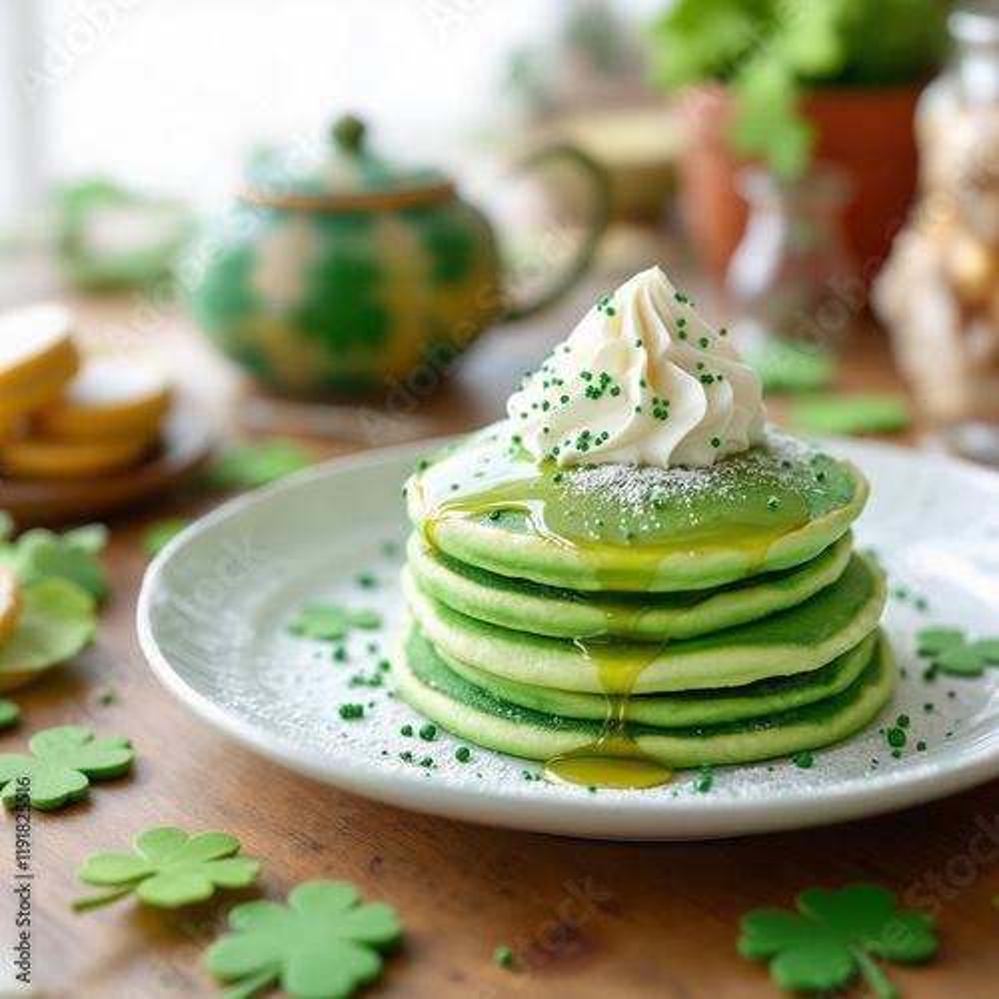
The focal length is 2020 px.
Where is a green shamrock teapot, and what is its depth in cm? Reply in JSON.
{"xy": [364, 270], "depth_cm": 73.8}
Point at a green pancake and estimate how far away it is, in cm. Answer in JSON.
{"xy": [656, 742], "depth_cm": 50.7}
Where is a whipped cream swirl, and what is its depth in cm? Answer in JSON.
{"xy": [640, 386], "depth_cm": 54.0}
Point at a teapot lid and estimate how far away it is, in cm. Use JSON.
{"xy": [340, 176], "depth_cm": 74.5}
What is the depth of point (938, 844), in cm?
49.9
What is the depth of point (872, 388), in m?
0.824
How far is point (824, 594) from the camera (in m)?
0.532
